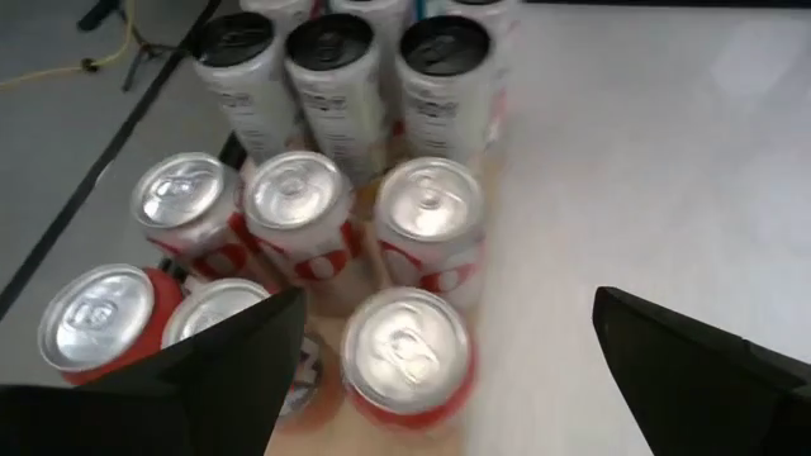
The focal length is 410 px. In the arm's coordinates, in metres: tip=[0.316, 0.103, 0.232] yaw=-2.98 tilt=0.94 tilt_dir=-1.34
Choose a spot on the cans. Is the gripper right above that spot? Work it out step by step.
Cans: pixel (342, 202)
Where the gripper would land: (450, 376)
Error right in the picture ≈ -0.055 m
Error up in the picture ≈ 0.096 m
Picture right, in the arm's axes = (cos(yaw), sin(yaw)) = (cos(-2.98), sin(-2.98)) = (-0.987, -0.161)
Picture up, in the arm's axes = (-sin(yaw), cos(yaw)) = (0.161, -0.987)
Move = error right * picture right + error up * picture up = -0.055 * (-0.987, -0.161) + 0.096 * (0.161, -0.987) = (0.070, -0.086) m
Goal = tip + move = (0.316, 0.103) + (0.070, -0.086) = (0.386, 0.017) m
Length of the move = sqrt(0.070^2 + (-0.086)^2) = 0.111 m
Lined up (within 0.02 m)? 0.111 >= 0.02, so no
